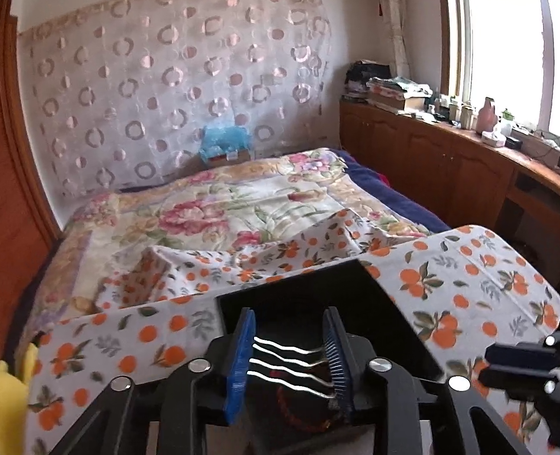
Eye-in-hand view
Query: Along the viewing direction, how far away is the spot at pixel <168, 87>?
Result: 1.6 meters.
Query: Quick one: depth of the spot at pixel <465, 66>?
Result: 1.3 meters.
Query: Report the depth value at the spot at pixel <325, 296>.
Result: 0.2 meters.
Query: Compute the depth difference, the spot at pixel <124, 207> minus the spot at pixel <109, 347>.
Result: 0.9 meters.
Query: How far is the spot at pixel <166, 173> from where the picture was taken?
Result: 1.9 meters.
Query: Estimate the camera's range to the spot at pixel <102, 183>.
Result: 1.7 meters.
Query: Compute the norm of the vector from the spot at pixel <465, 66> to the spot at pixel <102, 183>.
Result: 2.8 meters.
